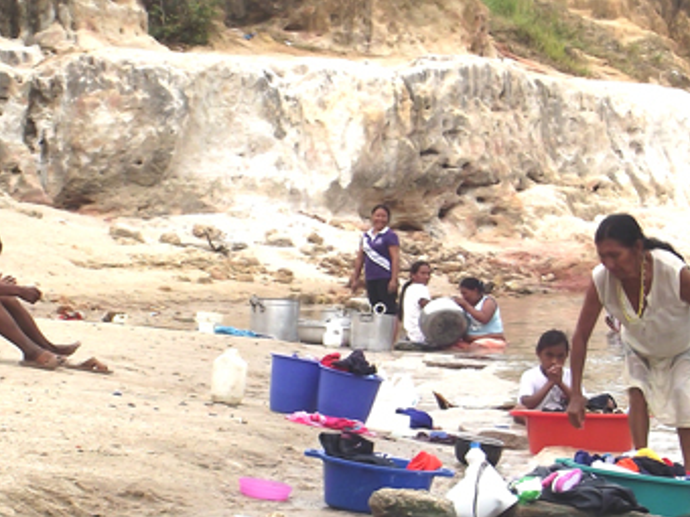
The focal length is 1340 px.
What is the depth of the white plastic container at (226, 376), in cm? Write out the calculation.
Endpoints: (232, 347), (225, 404)
Real size ≈ 36.2 cm
Size in the image = √((232 − 225)² + (404 − 347)²) = 57 px
Distance from the camera = focal length × real size ÷ size in the image = 1340 × 36.2 ÷ 57 = 851.0 cm
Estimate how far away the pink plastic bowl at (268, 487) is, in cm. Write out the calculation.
Endpoints: (239, 485), (290, 494)
Real size ≈ 24.2 cm
Size in the image = √((290 − 239)² + (494 − 485)²) = 52 px
Distance from the camera = focal length × real size ÷ size in the image = 1340 × 24.2 ÷ 52 = 623.6 cm
